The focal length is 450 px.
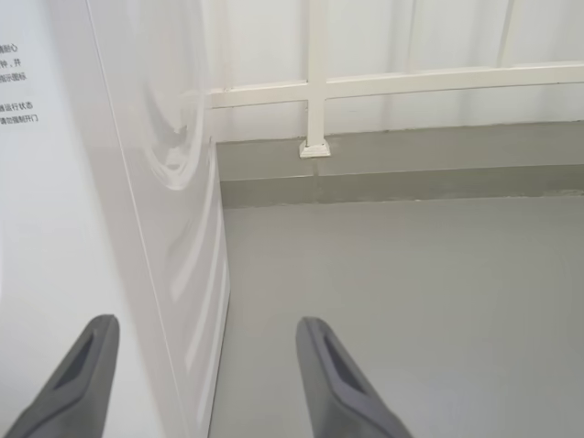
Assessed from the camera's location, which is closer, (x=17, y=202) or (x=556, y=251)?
(x=17, y=202)

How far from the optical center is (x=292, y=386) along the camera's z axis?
24.88 inches

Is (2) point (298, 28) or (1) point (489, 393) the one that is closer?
(1) point (489, 393)

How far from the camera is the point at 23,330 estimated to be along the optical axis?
0.287 metres

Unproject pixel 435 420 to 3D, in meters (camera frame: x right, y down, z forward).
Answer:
(0.182, 0.255, 0.583)

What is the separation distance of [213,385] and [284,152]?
2.440 feet

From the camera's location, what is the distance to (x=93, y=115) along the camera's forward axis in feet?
0.806

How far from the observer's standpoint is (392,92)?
1.155 meters

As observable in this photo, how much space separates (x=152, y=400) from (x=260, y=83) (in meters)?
0.955

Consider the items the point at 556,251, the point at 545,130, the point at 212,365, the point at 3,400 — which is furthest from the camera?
the point at 545,130

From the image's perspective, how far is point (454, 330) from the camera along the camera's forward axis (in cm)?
73.6

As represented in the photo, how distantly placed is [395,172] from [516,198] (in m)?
0.264

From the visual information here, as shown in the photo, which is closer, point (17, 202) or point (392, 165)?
point (17, 202)

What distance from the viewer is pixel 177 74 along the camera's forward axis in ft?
1.483

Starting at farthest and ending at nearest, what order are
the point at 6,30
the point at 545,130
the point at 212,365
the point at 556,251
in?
1. the point at 545,130
2. the point at 556,251
3. the point at 212,365
4. the point at 6,30

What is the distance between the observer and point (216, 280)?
0.661 m

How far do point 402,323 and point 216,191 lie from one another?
363 millimetres

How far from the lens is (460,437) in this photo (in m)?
0.561

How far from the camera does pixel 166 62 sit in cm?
40.8

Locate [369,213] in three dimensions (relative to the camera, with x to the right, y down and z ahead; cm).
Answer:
(16.5, -0.7, 107.8)

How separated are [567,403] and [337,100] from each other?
0.843 meters

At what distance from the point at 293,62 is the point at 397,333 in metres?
0.702

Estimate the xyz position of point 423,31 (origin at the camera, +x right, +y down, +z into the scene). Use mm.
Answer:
(274, -403, 1131)
